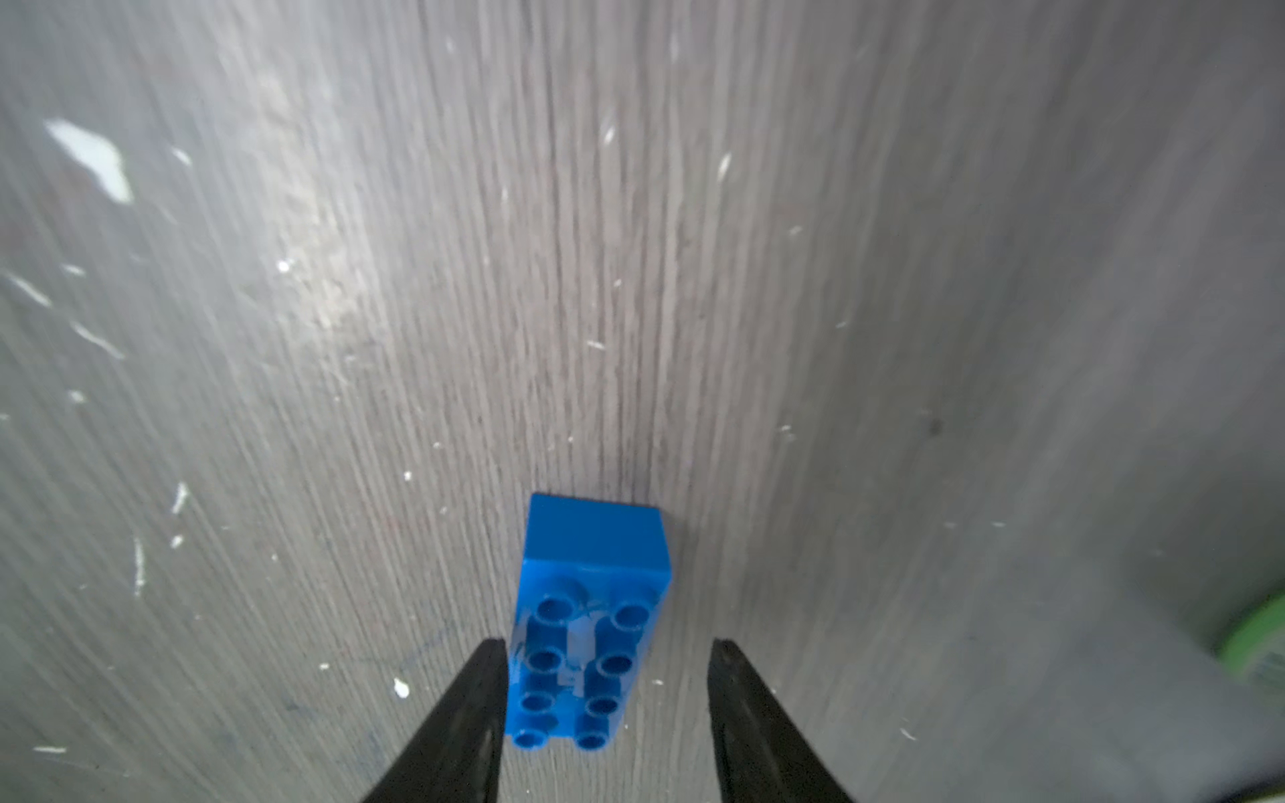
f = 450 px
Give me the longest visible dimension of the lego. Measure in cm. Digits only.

6.1

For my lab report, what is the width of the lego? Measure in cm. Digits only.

3.0

